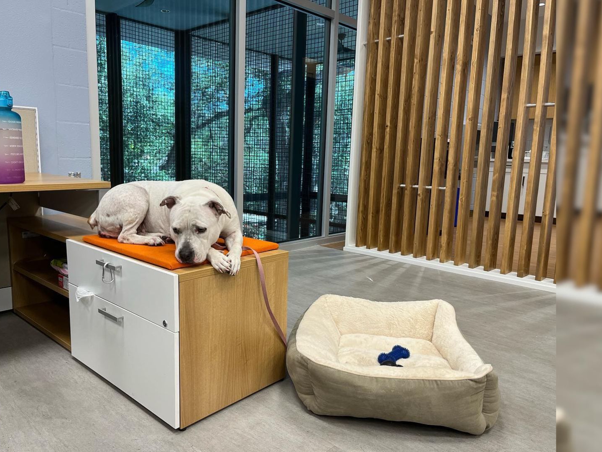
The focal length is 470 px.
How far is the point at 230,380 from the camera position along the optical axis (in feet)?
5.97

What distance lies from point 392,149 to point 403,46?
97 cm

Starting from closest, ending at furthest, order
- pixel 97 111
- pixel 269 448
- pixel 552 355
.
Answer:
pixel 269 448, pixel 552 355, pixel 97 111

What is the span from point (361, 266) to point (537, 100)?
6.35ft

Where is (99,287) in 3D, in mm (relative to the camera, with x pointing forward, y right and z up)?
(1917, -843, -258)

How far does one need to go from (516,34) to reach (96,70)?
3240mm

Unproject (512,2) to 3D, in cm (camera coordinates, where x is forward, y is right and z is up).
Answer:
(387, 170, 180)

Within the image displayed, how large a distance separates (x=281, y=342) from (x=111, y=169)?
86.6 inches

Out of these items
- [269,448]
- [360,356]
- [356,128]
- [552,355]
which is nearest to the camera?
[269,448]

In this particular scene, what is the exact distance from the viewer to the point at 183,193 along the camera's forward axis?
1.85 m

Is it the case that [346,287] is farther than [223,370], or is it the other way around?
[346,287]

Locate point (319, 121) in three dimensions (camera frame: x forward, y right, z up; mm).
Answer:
(5340, 203, 1181)

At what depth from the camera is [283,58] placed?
4.76 metres

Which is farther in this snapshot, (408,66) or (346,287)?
(408,66)

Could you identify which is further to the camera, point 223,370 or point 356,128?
point 356,128

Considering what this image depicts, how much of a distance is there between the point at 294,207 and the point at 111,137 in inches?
89.5

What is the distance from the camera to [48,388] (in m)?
1.91

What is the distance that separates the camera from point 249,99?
448cm

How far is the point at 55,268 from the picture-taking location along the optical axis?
96.4 inches

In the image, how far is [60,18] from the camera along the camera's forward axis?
278 centimetres

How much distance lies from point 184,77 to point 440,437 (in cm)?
335

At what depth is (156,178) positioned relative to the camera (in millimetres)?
3843

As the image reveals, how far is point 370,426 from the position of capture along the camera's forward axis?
1.75 meters
